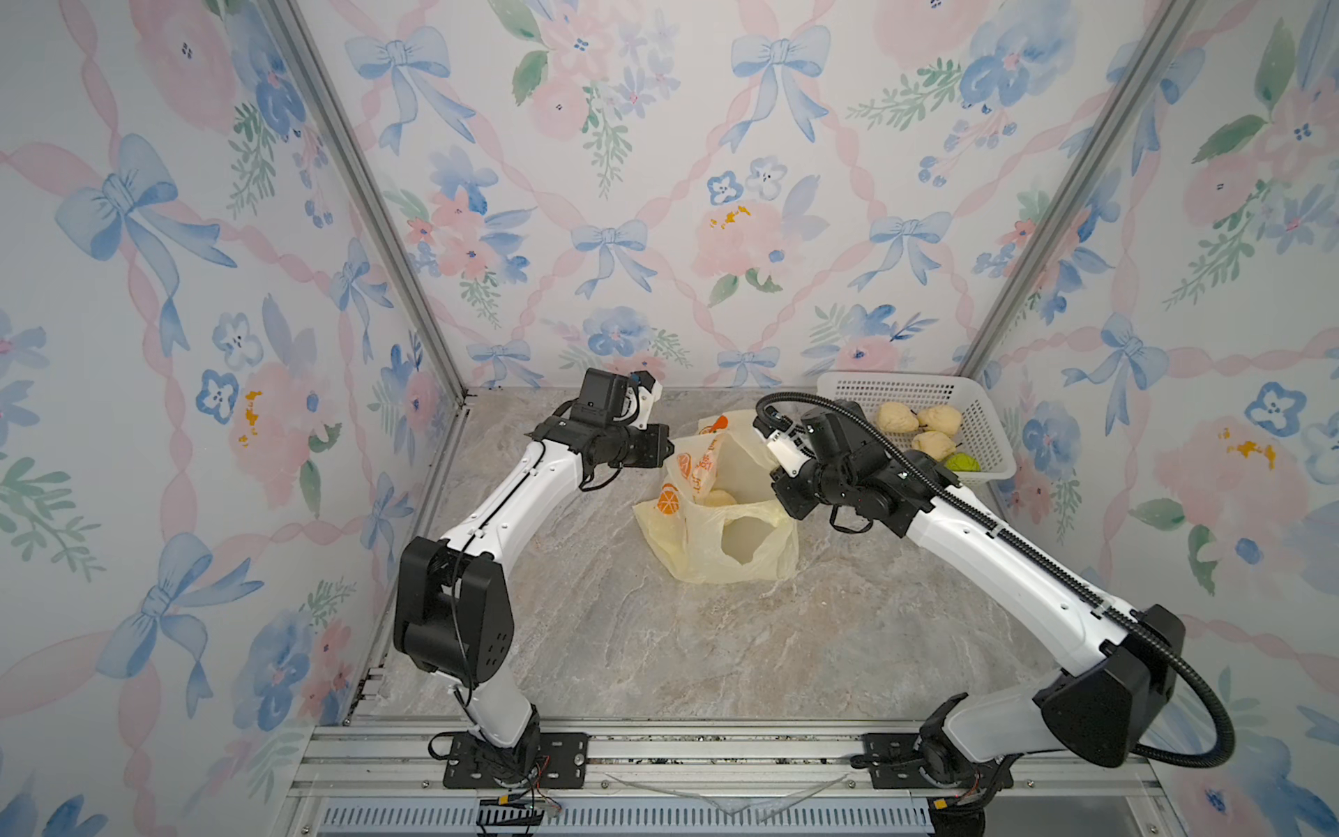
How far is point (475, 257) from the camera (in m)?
1.010
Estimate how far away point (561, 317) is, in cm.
112.2
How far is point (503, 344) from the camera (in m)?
1.178
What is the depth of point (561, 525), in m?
1.015
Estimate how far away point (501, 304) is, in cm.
109.3
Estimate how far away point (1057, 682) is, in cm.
51.0
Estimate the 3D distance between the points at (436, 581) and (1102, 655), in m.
0.582
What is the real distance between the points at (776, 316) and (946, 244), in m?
0.343
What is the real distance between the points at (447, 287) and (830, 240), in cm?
76.0
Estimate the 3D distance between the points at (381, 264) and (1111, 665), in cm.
116.6
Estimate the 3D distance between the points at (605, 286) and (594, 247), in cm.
8.7
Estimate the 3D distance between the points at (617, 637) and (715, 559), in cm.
23.8
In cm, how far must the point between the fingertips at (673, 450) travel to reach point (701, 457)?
7.1
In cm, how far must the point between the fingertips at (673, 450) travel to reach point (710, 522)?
15.2
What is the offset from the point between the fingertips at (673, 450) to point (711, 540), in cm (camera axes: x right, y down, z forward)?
5.9, 13.6, -8.7
